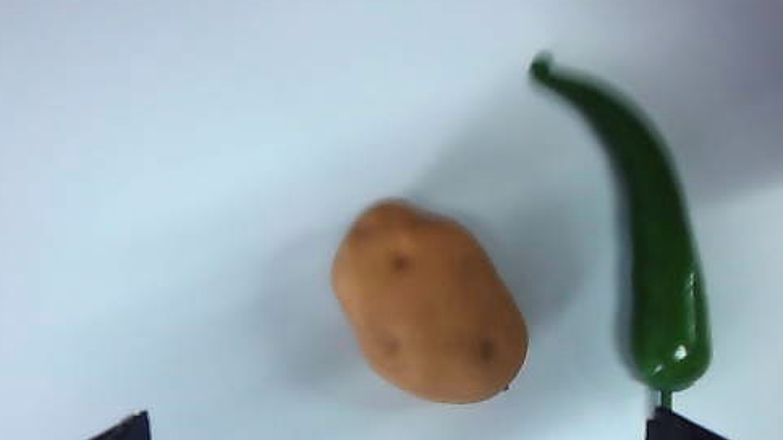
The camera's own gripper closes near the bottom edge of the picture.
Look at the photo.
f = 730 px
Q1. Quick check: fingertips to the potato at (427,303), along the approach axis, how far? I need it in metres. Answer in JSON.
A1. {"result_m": 0.14}

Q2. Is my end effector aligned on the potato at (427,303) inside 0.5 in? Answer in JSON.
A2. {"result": false}

